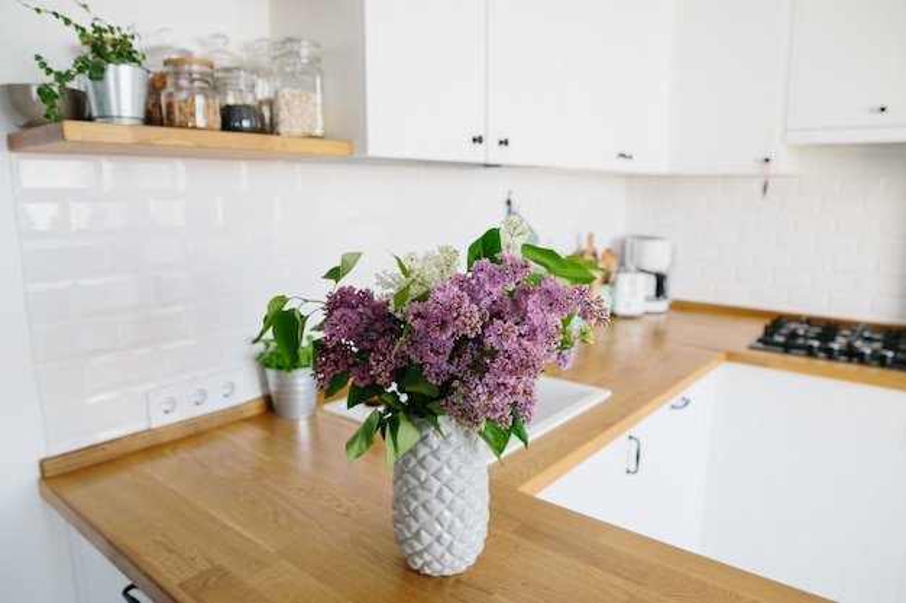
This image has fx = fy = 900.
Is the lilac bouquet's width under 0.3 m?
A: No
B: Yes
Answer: A
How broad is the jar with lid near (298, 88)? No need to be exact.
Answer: 0.1 m
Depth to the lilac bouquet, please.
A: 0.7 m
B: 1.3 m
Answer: B
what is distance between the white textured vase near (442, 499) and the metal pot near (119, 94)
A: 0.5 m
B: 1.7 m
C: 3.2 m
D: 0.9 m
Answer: D
